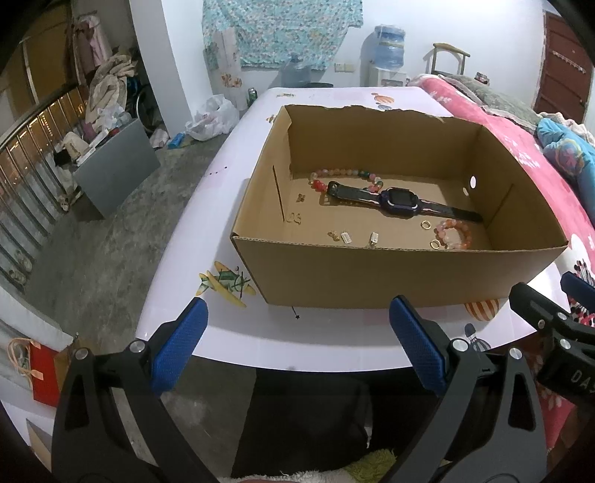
Input: Determine the additional camera distance of the white table @ (208, 208) over the open cardboard box @ (391, 275). (in cm)
Output: ~16.7 cm.
Input: What's the z-distance of the spot at pixel (256, 295) from the camera? (in cm)
Output: ~23.0 cm.
Input: How much distance separates the camera from the spot at pixel (479, 203)? (in cm)
Output: ~26.0 cm.
Input: Say which is nearer to the lens: the dark wristwatch @ (398, 201) or the grey box @ (115, 167).
Output: The dark wristwatch.
